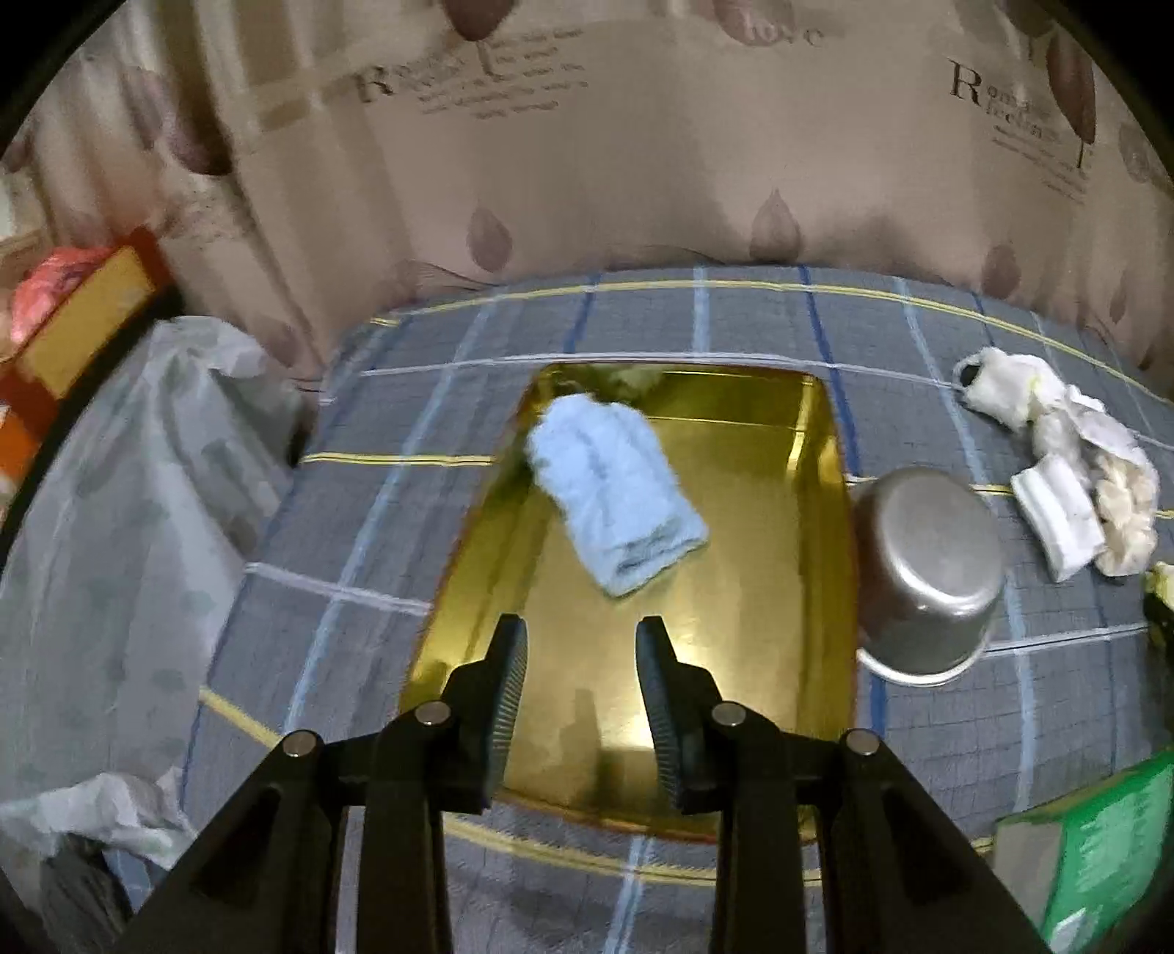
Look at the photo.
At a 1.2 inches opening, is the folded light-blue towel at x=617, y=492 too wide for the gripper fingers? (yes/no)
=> yes
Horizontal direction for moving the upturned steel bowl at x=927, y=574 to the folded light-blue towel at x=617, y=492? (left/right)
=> left
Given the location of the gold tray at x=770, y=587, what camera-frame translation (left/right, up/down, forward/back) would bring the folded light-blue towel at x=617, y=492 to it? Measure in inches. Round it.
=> right by 3 inches, then down by 2 inches, then back by 0 inches
